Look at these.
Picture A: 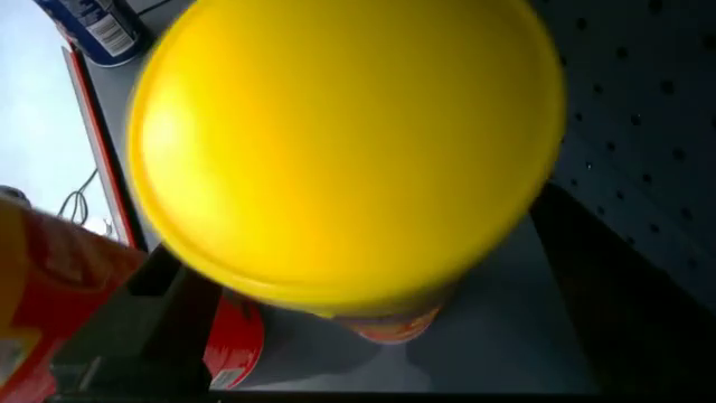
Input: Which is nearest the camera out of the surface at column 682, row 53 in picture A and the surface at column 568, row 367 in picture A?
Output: The surface at column 682, row 53 in picture A
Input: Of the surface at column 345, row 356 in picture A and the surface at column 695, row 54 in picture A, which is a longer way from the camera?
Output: The surface at column 345, row 356 in picture A
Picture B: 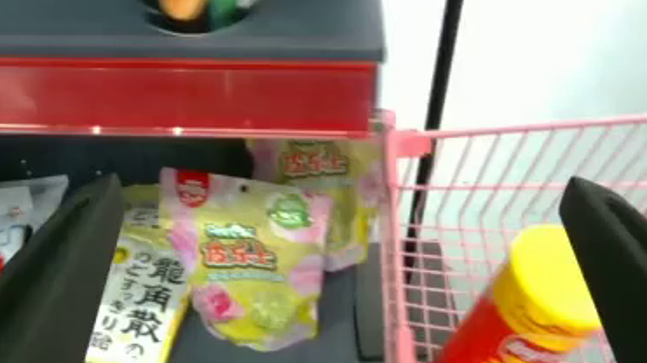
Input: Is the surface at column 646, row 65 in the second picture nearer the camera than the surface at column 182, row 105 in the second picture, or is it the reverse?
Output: The surface at column 182, row 105 in the second picture
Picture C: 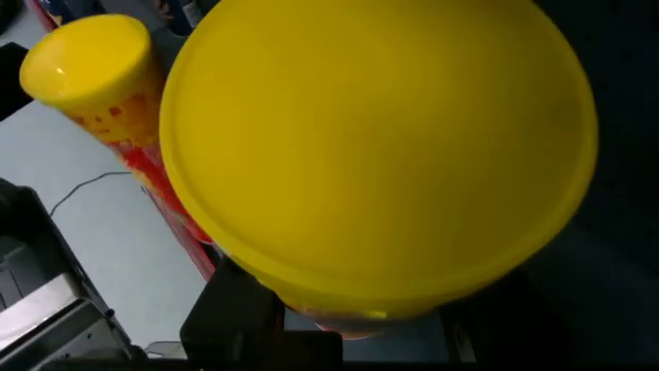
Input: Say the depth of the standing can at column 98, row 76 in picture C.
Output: Approx. 170 millimetres
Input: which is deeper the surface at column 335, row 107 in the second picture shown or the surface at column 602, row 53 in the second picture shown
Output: The surface at column 602, row 53 in the second picture shown
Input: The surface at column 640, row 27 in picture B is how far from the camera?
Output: Approx. 2193 millimetres
